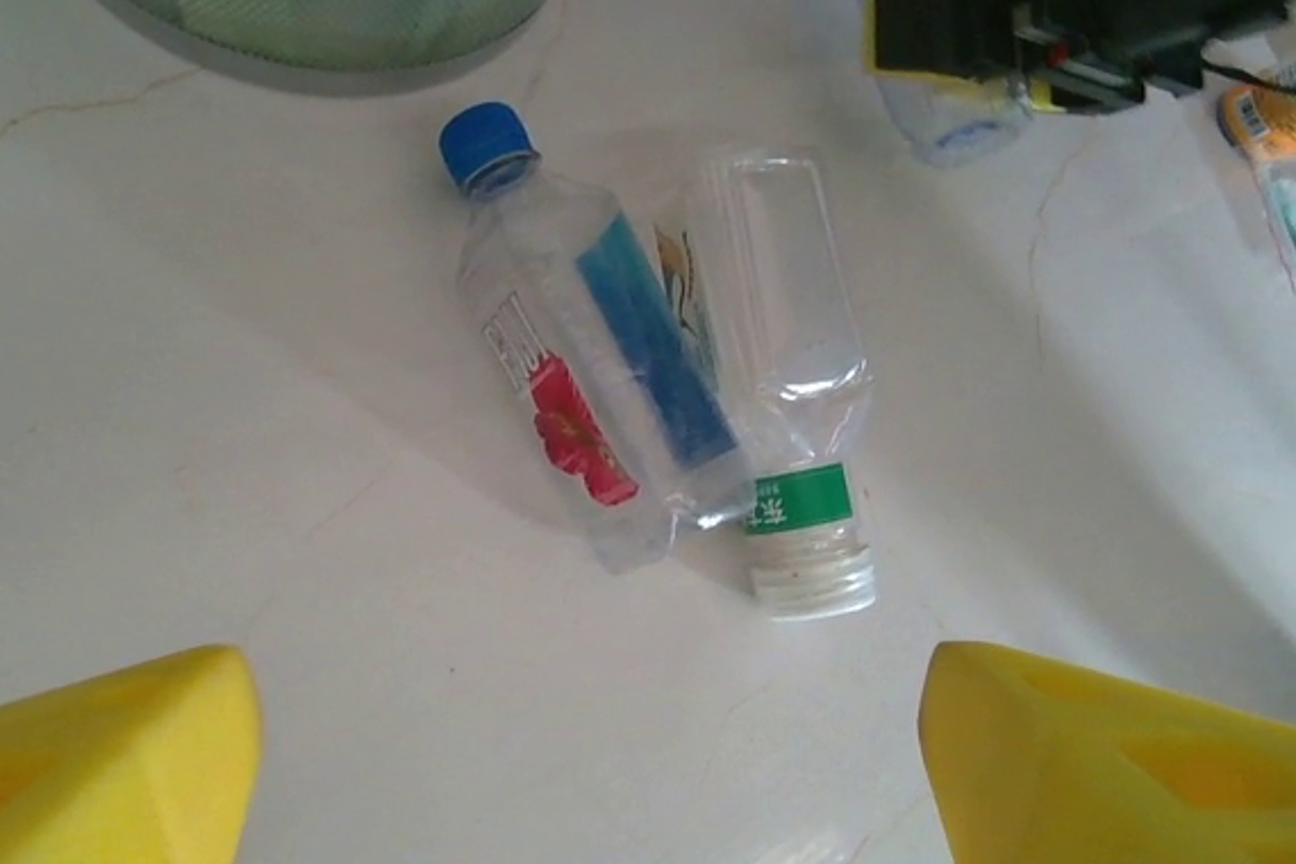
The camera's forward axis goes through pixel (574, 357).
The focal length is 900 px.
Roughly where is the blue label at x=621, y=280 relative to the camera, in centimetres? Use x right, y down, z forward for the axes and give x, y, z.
[1.5, -2.5, 29.0]
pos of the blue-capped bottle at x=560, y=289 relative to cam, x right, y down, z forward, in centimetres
[-0.4, -2.2, 28.6]
